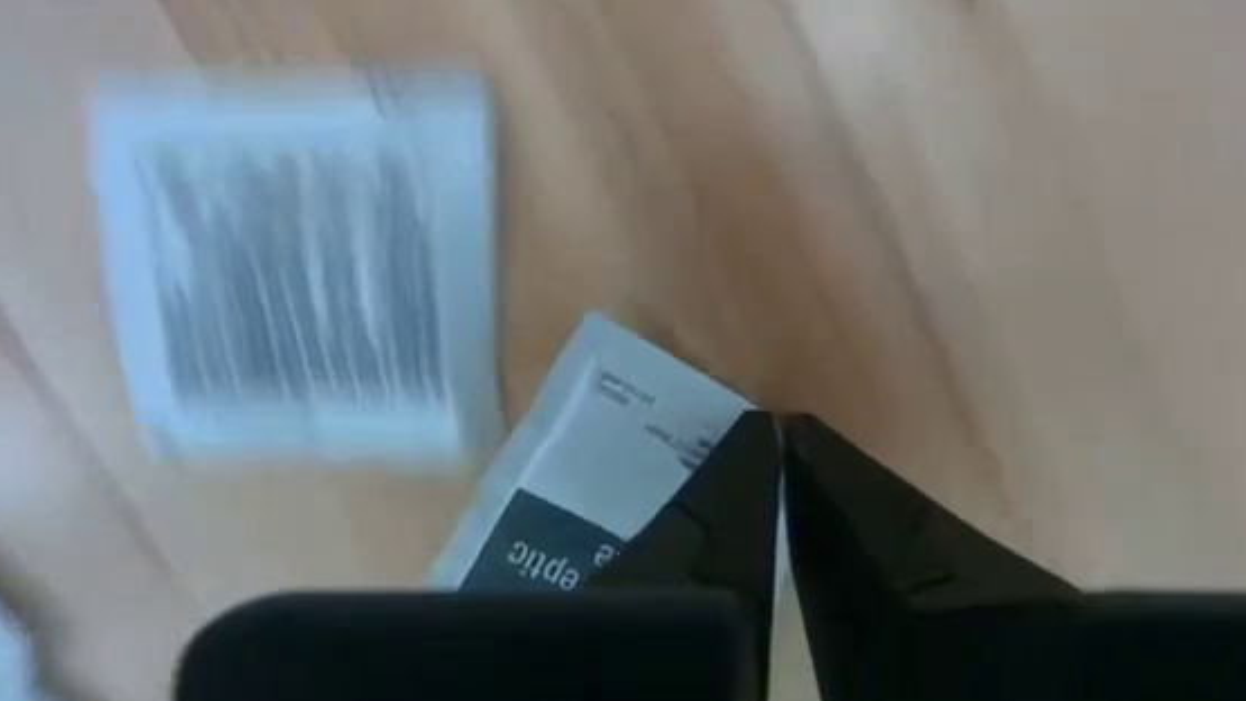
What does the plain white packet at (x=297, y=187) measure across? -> around 6.0 cm
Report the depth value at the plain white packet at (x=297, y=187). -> around 10.8 cm
